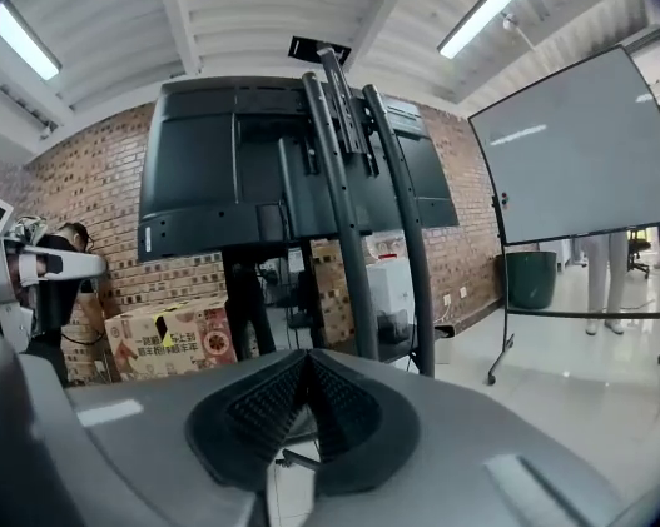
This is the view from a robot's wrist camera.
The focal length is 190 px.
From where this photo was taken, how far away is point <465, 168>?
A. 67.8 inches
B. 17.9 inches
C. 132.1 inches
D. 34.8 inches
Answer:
A
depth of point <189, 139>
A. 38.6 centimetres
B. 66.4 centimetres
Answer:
A
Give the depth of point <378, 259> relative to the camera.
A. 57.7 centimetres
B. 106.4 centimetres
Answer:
B
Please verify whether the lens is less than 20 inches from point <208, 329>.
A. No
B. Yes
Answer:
A
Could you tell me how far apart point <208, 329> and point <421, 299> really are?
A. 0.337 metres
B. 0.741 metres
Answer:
B
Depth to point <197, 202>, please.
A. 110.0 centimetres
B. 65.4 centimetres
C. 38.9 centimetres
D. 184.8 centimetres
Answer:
C
